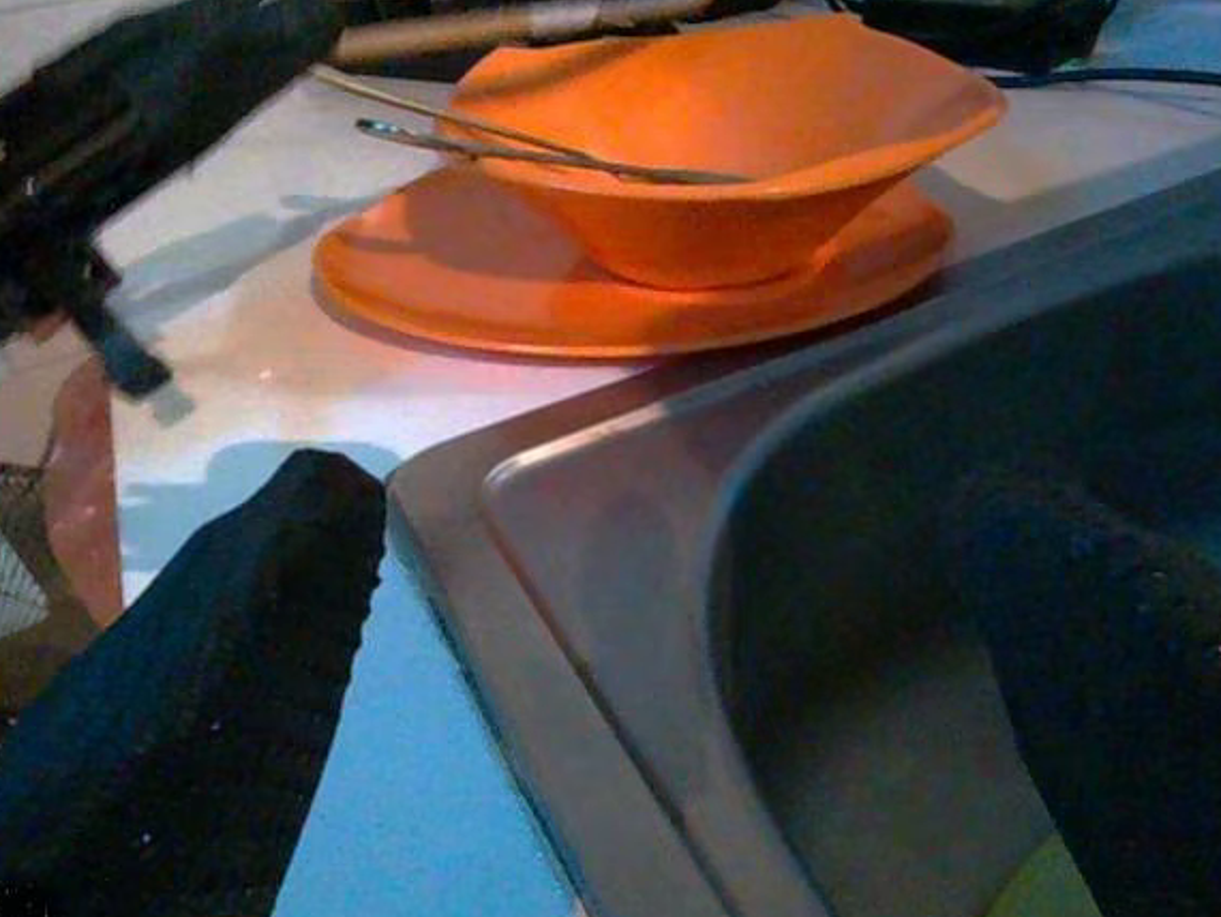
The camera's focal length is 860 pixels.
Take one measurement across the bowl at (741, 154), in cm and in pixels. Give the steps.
Actual size ≈ 14.0 cm
Opposite edges: (494, 178), (980, 131)
Apparent size = √((980 - 494)² + (178 - 131)²) = 488 px
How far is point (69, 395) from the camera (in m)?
0.302
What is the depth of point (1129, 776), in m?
0.071
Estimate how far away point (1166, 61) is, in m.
0.455
